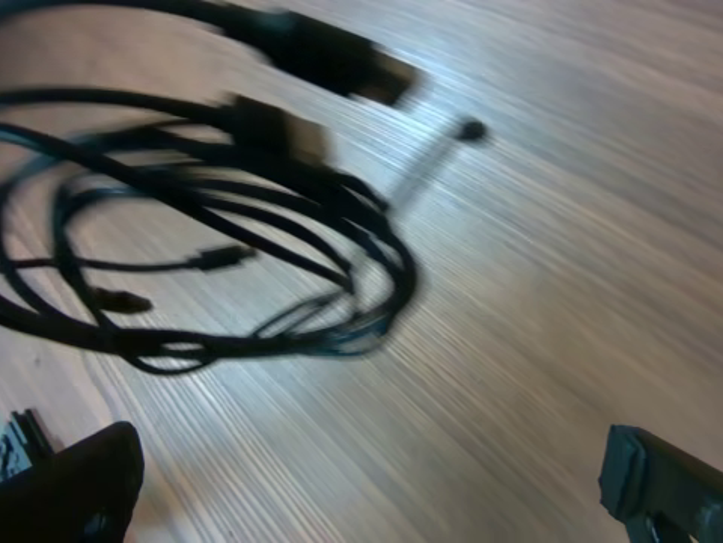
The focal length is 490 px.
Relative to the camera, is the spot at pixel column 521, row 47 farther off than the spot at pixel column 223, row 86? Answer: nope
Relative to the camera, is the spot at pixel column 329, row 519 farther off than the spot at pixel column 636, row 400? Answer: yep
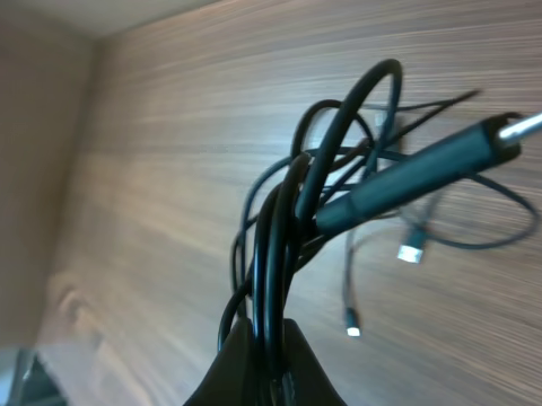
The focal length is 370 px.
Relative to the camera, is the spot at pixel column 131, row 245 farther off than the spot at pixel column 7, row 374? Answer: nope
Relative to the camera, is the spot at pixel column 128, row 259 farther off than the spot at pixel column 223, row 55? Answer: yep
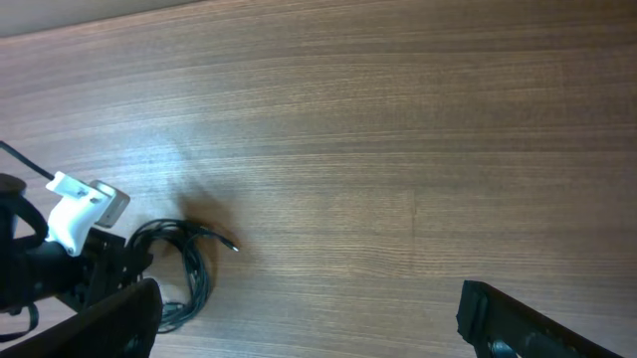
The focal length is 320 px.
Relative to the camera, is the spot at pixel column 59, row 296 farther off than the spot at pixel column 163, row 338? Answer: nope
